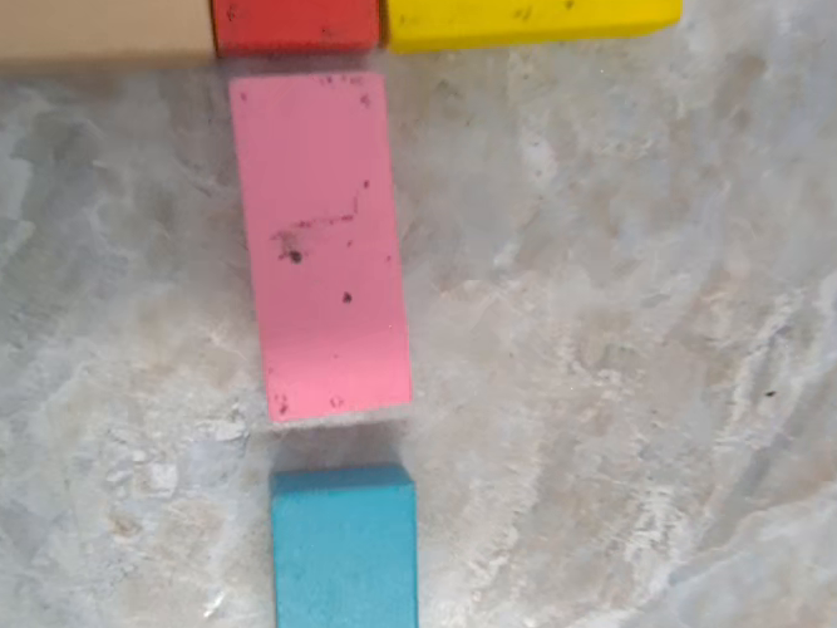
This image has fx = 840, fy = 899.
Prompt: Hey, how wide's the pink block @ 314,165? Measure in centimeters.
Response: 2.8 cm

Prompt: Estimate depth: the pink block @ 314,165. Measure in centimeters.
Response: 15.8 cm

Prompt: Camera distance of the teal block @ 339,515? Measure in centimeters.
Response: 17.0 cm

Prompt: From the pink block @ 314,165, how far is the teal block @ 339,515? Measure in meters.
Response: 0.064 m

